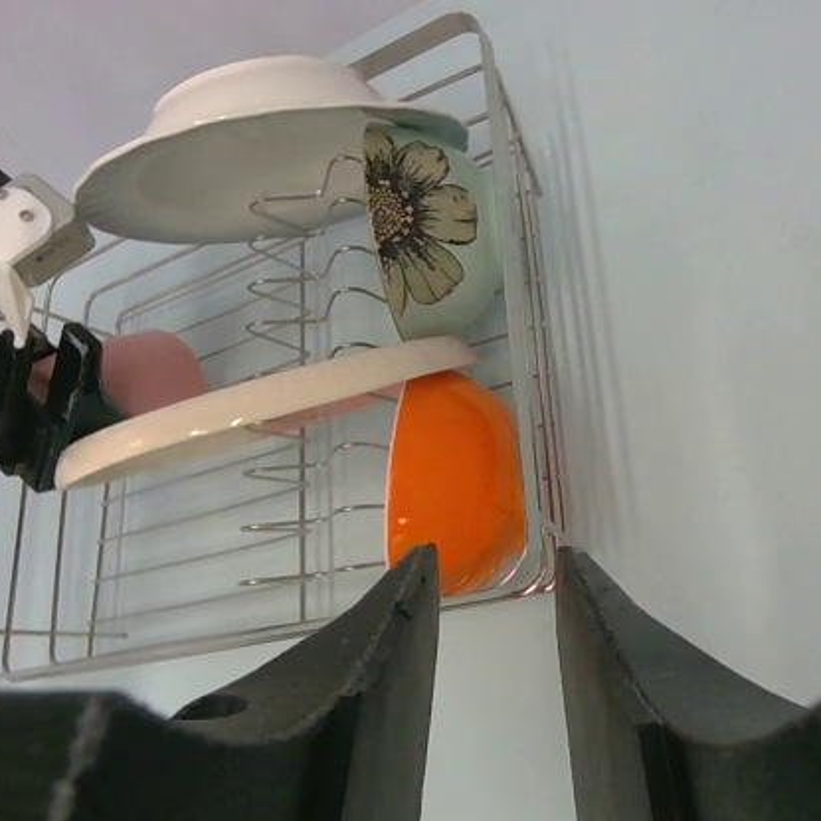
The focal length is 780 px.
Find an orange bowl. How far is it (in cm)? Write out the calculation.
Position in the image: (454, 485)
Endpoints: (456, 372), (456, 596)
Size in the image = 596 - 372 = 224 px
Real size ≈ 9.5 cm
Distance = focal length * real size / size in the image = 780 * 9.5 / 224 = 33.1 cm
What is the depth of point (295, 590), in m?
0.49
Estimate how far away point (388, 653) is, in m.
0.09
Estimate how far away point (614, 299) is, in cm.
43.1
